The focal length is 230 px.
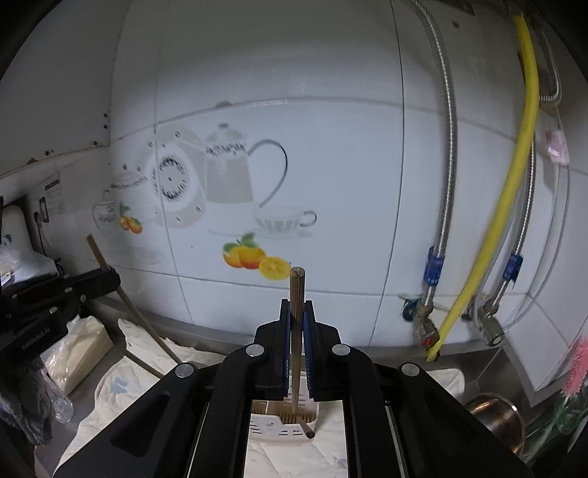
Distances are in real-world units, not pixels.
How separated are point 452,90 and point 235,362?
0.878 ft

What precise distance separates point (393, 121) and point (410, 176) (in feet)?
0.221

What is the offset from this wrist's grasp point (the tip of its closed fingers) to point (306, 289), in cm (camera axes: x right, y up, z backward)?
(1.8, -1.9, -18.9)

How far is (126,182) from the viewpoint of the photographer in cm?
29.4

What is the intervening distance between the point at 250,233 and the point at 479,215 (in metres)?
0.316

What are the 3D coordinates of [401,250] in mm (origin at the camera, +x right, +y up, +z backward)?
(140, -1, -270)

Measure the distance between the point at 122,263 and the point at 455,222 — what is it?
586 millimetres

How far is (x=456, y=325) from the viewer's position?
30.4 centimetres

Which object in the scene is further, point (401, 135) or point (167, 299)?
point (167, 299)

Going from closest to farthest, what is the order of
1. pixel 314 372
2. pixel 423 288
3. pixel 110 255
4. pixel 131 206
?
pixel 314 372 → pixel 423 288 → pixel 131 206 → pixel 110 255

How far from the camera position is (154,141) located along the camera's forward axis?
10.16 inches

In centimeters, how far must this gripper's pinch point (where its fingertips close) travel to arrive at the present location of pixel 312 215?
16.4

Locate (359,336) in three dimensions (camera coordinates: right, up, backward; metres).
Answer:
(0.108, -0.143, -0.343)

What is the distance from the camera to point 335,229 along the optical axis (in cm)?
27.4

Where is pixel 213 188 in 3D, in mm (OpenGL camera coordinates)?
(-105, 81, -277)

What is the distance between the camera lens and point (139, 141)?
26.1cm

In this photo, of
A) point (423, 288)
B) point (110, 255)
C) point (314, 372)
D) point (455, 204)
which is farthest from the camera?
point (110, 255)

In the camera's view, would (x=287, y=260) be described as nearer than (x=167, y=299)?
Yes

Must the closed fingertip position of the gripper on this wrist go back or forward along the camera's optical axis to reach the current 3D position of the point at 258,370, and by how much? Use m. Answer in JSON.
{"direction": "back", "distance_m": 0.059}

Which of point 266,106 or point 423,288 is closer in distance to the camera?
point 266,106

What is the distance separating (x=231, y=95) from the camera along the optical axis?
0.727 ft

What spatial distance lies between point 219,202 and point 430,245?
0.284 meters

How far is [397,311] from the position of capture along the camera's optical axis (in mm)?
310

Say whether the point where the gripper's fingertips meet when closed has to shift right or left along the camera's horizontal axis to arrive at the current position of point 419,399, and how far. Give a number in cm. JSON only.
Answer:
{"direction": "right", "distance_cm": 3.5}

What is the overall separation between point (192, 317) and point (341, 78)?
45.1 cm

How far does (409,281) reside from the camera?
28.6cm

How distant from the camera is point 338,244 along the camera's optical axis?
28.2 centimetres
